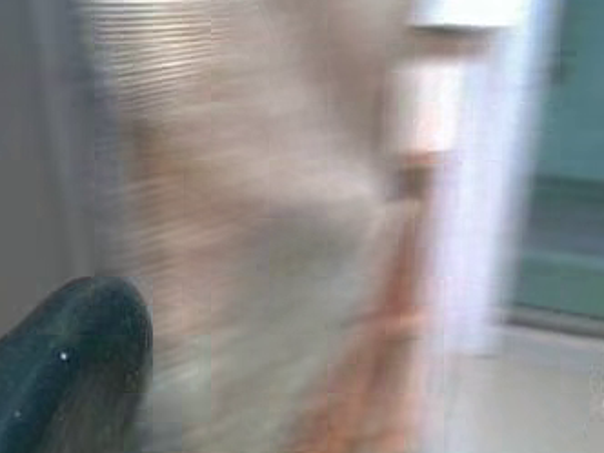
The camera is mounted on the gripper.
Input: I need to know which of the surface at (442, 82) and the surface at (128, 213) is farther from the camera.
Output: surface at (442, 82)
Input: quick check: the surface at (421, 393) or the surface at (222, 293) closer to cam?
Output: surface at (222, 293)
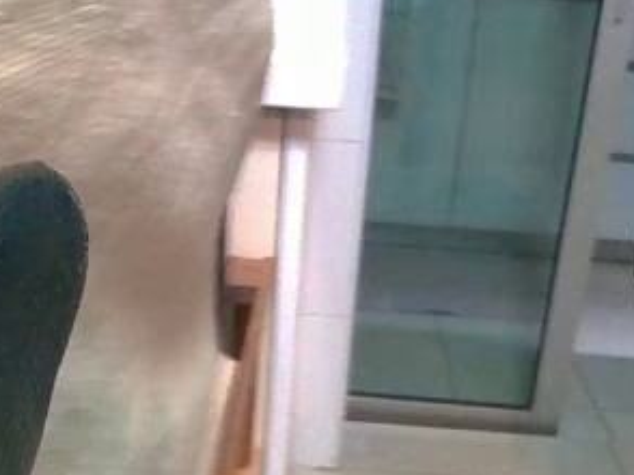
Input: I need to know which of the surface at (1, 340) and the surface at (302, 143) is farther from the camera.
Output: surface at (302, 143)
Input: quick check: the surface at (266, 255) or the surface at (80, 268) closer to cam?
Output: surface at (80, 268)
